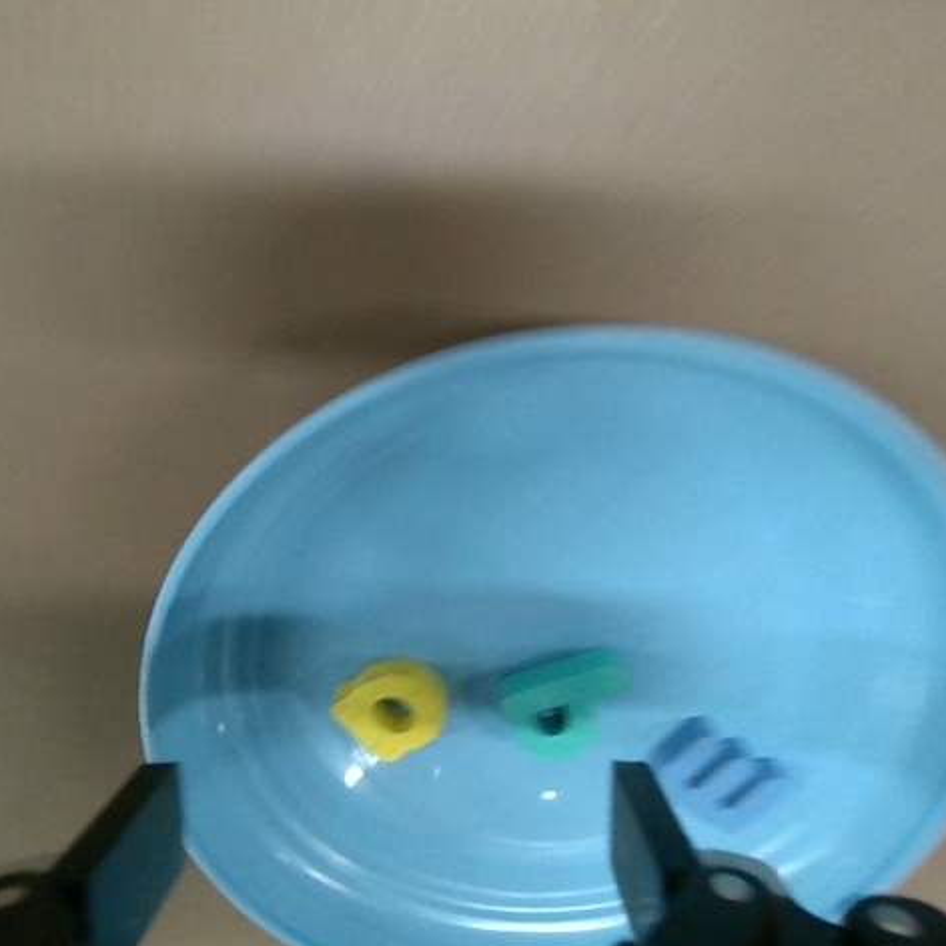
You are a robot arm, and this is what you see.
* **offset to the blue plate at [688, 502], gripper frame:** Right: 6.6 cm; up: 5.8 cm; forward: 2.0 cm.
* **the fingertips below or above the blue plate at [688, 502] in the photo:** Below.
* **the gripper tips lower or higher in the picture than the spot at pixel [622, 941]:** Higher.
